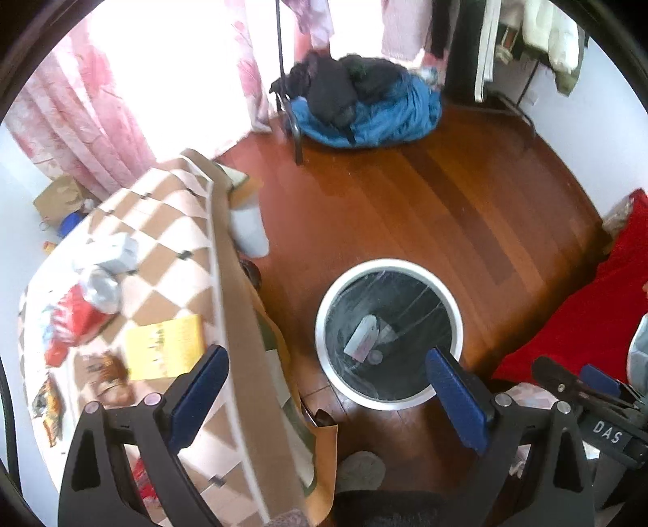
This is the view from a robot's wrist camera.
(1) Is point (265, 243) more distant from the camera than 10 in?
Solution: Yes
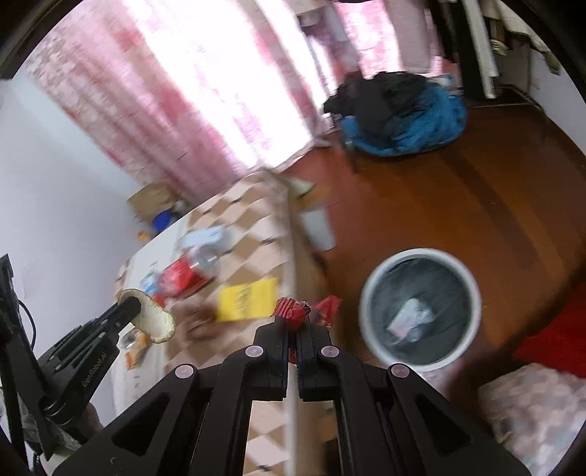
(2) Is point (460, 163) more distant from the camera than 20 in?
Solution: Yes
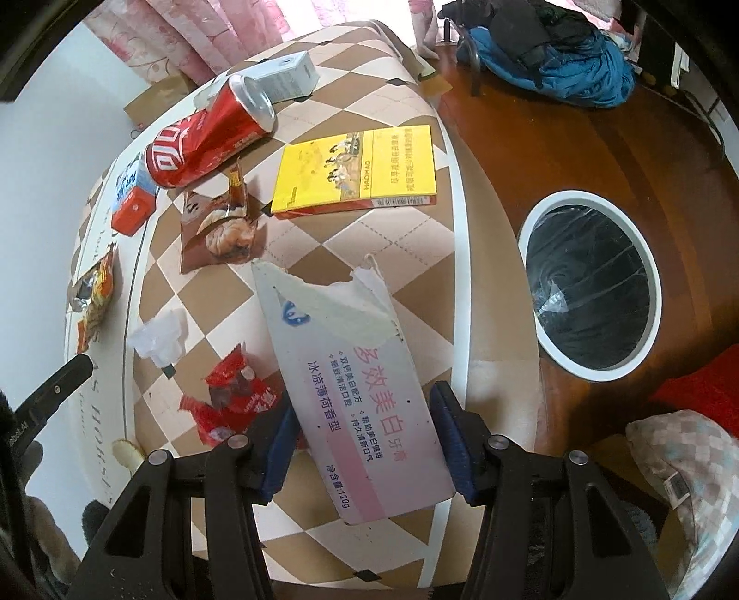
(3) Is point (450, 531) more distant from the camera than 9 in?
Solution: No
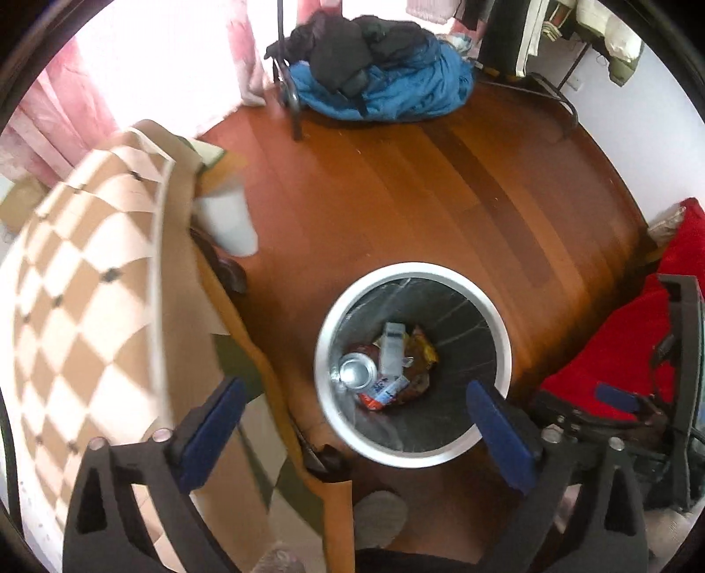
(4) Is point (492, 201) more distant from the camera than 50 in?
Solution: No
